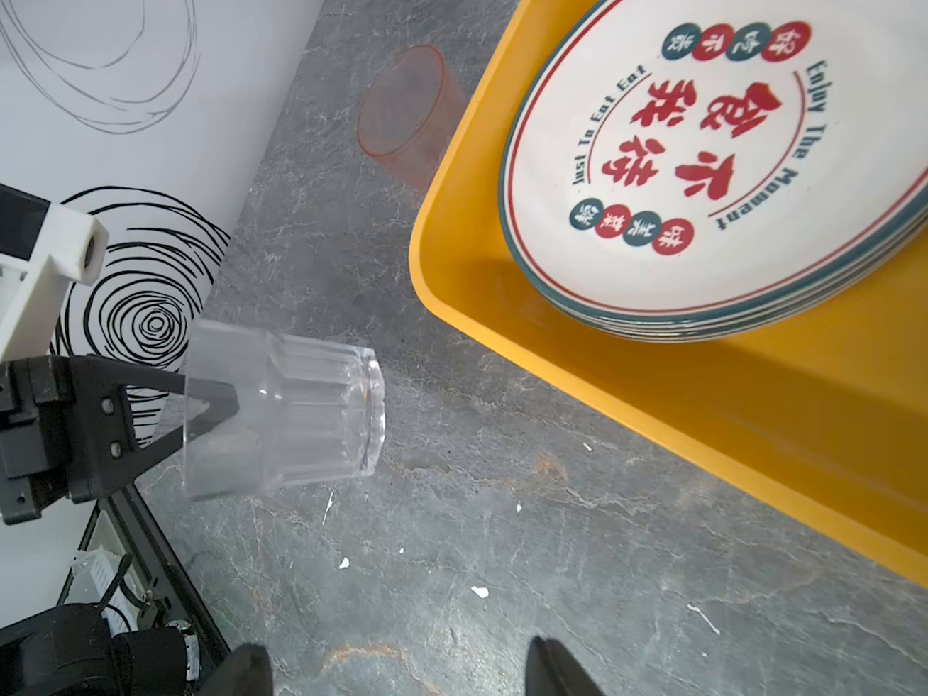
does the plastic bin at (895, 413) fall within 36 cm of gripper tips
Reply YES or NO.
YES.
